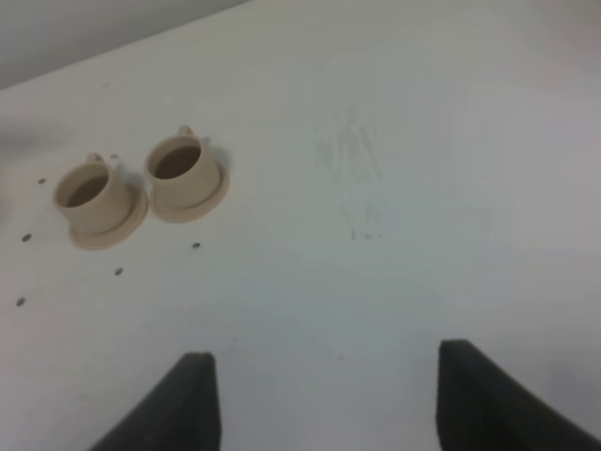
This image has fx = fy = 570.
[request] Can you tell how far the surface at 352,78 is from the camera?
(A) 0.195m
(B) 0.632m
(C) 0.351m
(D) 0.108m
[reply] B
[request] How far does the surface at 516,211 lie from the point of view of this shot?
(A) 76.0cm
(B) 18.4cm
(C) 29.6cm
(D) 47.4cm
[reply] D
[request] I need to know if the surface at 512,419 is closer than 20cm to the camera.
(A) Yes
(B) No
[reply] A
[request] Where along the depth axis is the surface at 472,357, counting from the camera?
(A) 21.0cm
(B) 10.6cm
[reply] B
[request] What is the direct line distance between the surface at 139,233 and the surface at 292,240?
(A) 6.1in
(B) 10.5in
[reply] A
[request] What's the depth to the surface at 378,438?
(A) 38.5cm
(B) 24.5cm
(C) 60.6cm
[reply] A
